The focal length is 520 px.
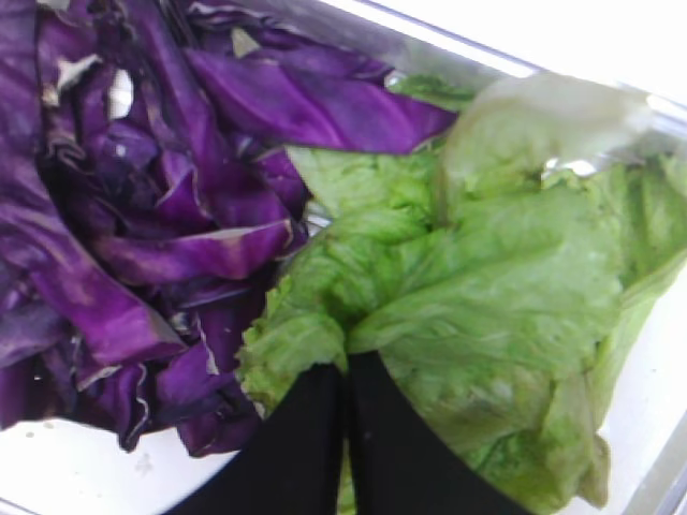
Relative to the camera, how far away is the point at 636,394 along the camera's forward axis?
14.8 cm

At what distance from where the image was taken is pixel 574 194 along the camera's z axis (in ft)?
0.343

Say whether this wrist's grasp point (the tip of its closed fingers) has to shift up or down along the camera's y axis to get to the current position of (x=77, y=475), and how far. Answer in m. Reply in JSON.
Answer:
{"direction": "down", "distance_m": 0.045}

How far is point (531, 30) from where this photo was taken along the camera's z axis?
0.428 feet

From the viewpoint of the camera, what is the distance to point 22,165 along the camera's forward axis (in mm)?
122

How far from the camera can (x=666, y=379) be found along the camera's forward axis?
0.480 ft

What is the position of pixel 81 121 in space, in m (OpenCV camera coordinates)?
(-0.070, -0.032, 0.140)

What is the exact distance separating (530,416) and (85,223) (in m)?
0.118

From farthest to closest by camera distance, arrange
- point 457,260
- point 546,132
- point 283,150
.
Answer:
point 283,150 → point 457,260 → point 546,132

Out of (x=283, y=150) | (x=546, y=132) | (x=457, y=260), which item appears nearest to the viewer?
(x=546, y=132)

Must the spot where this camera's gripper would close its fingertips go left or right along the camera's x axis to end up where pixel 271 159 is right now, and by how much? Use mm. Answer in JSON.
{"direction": "left", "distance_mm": 19}

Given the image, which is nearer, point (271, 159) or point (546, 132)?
point (546, 132)

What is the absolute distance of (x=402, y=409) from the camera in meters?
0.088

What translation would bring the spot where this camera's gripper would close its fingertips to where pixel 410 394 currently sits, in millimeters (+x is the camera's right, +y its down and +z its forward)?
(15, 2, 2)

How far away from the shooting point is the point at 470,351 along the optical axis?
0.114 m

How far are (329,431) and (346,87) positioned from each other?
0.256ft

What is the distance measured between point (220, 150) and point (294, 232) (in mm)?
26

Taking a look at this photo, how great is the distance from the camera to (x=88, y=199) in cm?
13.4

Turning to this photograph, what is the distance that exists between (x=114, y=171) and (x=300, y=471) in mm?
98

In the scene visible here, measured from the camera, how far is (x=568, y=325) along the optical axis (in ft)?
0.354

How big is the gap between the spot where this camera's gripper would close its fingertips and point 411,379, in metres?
0.015

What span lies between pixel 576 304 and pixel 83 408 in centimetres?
13.2

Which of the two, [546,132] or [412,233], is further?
[412,233]

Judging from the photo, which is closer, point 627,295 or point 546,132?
point 546,132

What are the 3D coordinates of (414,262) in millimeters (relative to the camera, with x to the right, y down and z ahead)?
(15, 5, 117)

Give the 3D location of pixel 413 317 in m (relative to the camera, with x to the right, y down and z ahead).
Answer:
(0.014, 0.016, 0.109)
